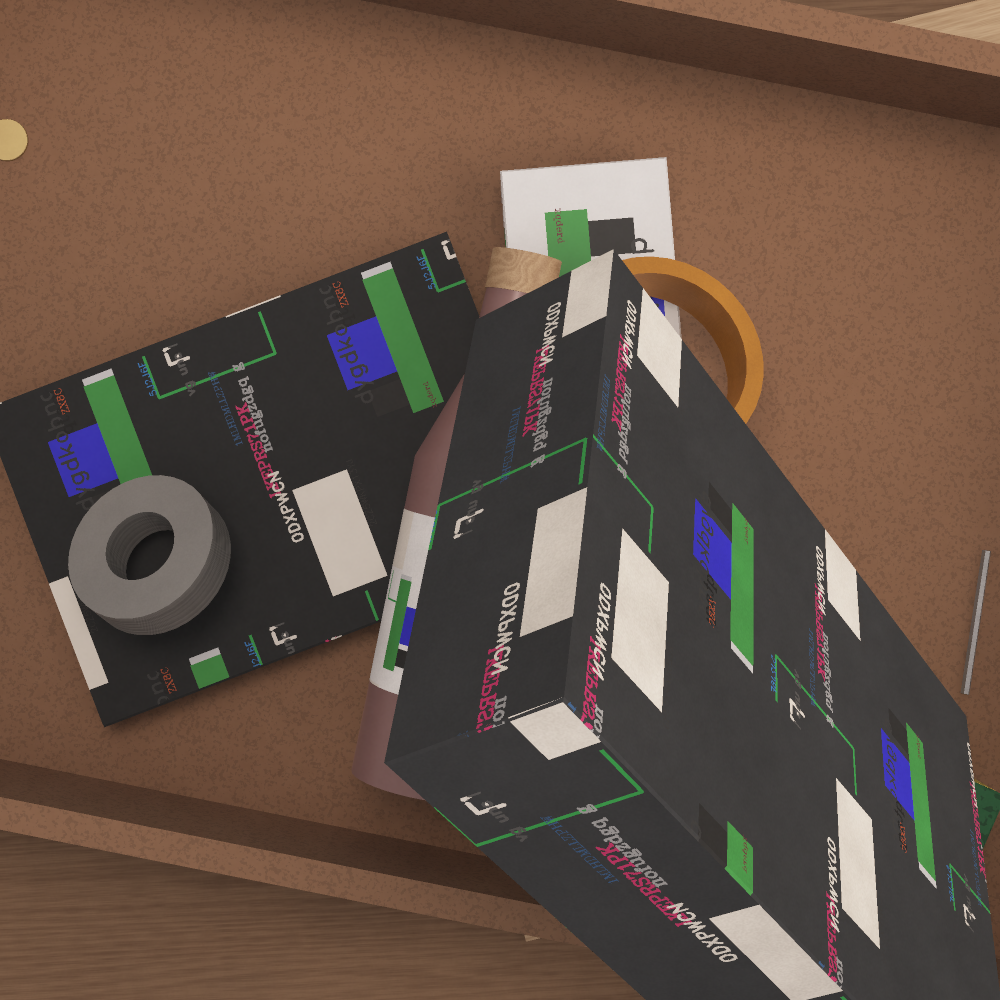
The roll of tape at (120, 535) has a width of 66 millimeters.
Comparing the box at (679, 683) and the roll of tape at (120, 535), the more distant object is the roll of tape.
